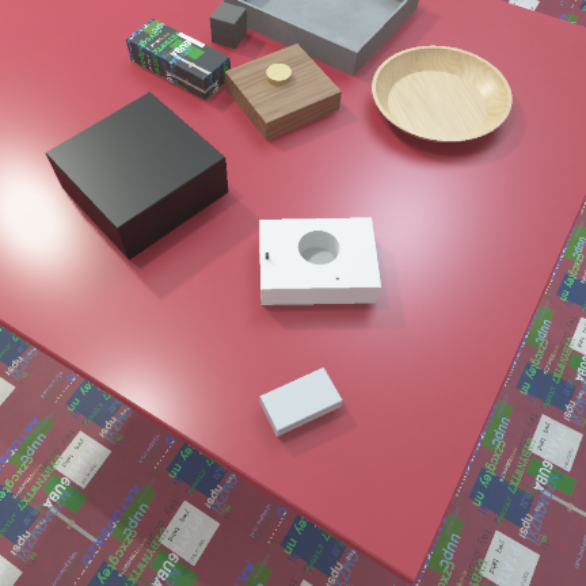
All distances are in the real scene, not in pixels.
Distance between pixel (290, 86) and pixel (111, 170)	27 centimetres
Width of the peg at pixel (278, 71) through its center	3 centimetres
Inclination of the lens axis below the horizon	59 degrees
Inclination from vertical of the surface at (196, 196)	0 degrees
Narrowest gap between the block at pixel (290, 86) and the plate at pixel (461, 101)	4 centimetres
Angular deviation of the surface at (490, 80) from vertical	44 degrees
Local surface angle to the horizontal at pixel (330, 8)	0 degrees
